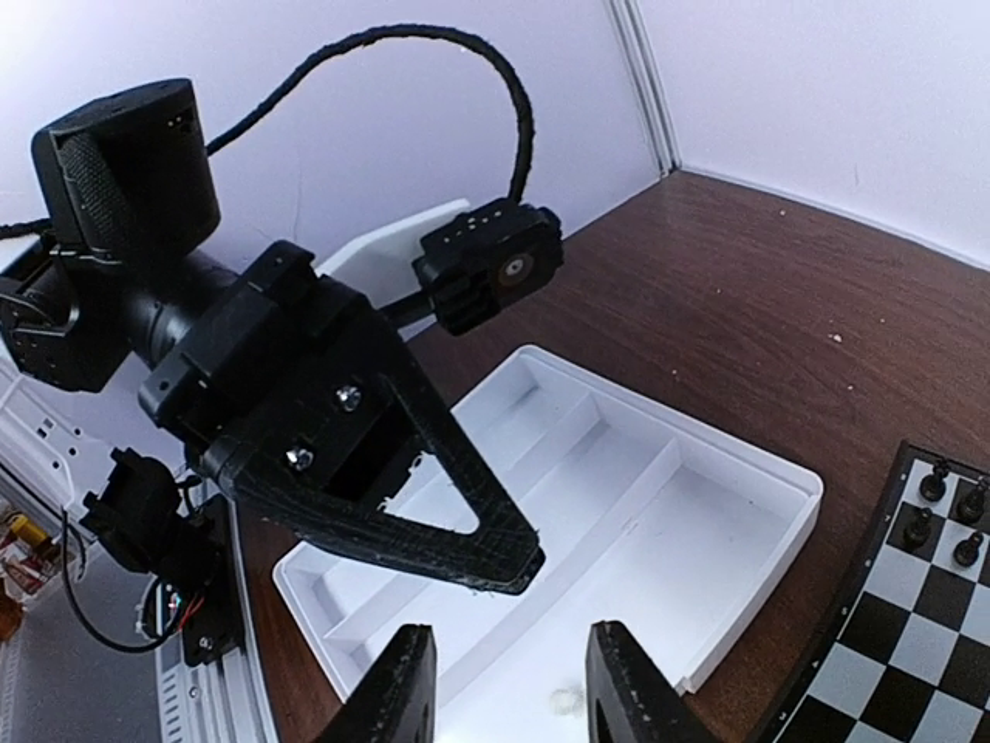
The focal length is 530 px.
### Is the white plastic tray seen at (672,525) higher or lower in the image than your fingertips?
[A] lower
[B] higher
B

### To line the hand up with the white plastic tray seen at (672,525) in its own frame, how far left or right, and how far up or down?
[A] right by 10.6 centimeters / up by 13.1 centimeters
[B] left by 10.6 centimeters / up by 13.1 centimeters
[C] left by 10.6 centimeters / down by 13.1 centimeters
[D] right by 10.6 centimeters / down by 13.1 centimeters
D

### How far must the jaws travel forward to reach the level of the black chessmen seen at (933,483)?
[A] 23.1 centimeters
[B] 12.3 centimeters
B

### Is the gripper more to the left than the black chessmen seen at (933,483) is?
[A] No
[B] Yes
B

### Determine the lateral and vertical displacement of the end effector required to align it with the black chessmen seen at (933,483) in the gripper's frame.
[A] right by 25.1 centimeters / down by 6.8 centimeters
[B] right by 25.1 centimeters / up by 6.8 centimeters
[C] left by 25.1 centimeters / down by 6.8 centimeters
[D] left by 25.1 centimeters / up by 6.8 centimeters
A

